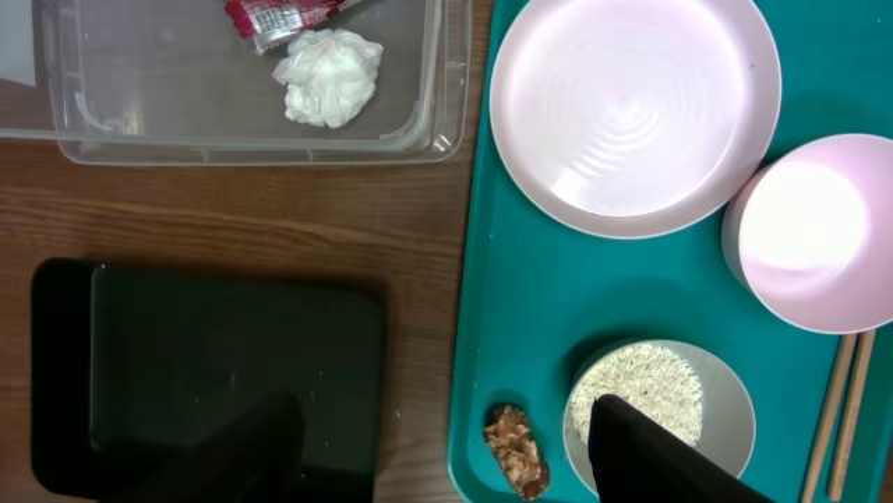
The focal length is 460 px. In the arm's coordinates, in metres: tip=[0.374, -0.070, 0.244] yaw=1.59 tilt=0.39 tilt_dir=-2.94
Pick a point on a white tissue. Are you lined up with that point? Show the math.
White tissue: pixel (331, 74)
Spot straight below the gripper: (471, 275)
Gap right in the picture ≈ -0.093 m
Gap up in the picture ≈ 0.137 m
Picture right, in the arm's axes = (cos(yaw), sin(yaw)) = (cos(1.59), sin(1.59)) = (-0.019, 1.000)
Picture up, in the arm's axes = (-sin(yaw), cos(yaw)) = (-1.000, -0.019)
Move = gap right × picture right + gap up × picture up = -0.093 × (-0.019, 1.000) + 0.137 × (-1.000, -0.019) = (-0.135, -0.096) m
New position = tip + move = (0.374, -0.070) + (-0.135, -0.096) = (0.239, -0.166) m
Distance to move = √((-0.135)² + (-0.096)²) = 0.166 m
Lined up (within 0.02 m)? 0.166 ≥ 0.02, so no
